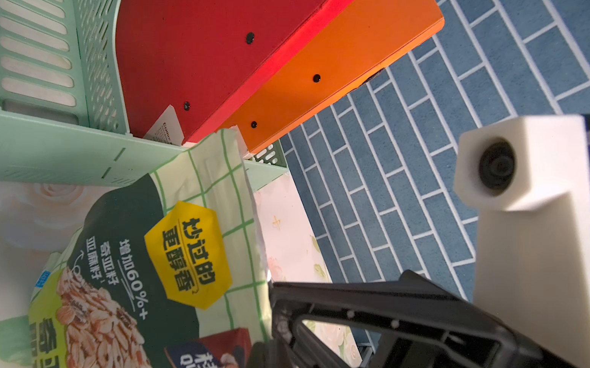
For my depth test, please say which of the point at <369, 215> and the point at <236, 88> is the farther object.
[A] the point at <236, 88>
[B] the point at <369, 215>
[B]

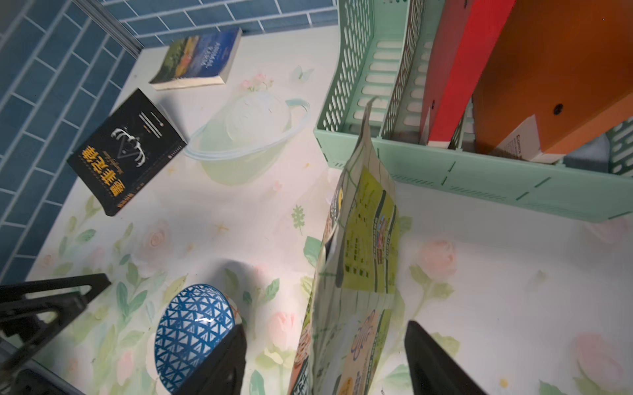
For my depth test, please say which of the point at <262, 94> and the point at <437, 321> is the farther object.
[A] the point at <262, 94>
[B] the point at <437, 321>
[A]

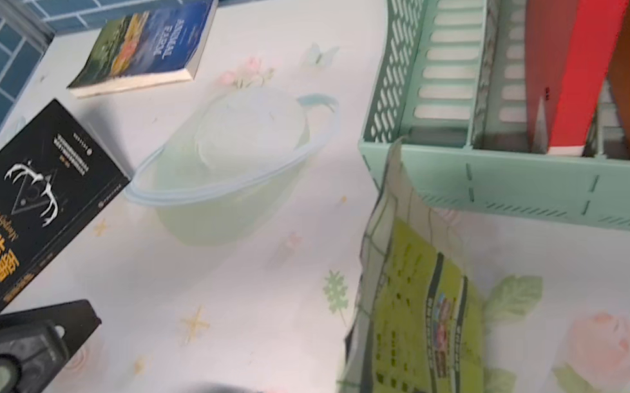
For my depth test, please say which of the point at <562, 169> and the point at <487, 293> is the farther object.
[A] the point at <487, 293>
[B] the point at <562, 169>
[A]

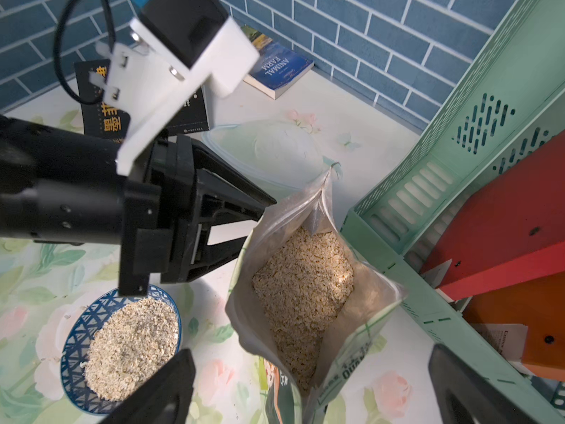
For my depth test, please say which of the point at <187, 43> and the point at <367, 189> is the farther object.
[A] the point at <187, 43>
[B] the point at <367, 189>
[B]

